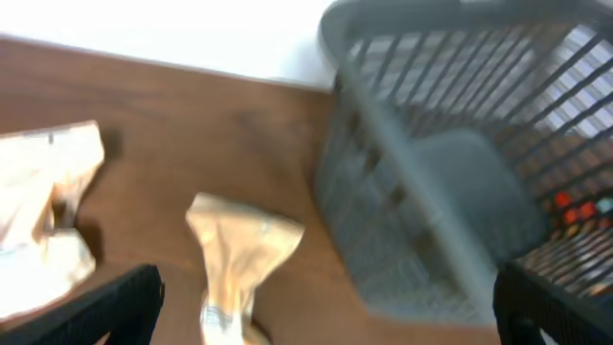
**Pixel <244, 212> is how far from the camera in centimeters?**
It's roughly 41.1 cm from the lens.

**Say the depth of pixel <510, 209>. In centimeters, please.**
50.2 cm or so.

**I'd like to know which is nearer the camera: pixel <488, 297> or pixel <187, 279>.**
Pixel <488, 297> is closest.

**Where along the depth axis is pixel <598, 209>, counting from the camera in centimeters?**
Around 42.4 cm.

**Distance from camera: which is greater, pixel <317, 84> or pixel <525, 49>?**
Pixel <317, 84> is the more distant one.

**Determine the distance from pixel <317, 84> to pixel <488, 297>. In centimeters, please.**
Approximately 54.3 cm.

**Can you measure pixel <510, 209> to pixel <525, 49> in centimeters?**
My estimate is 24.5 cm.

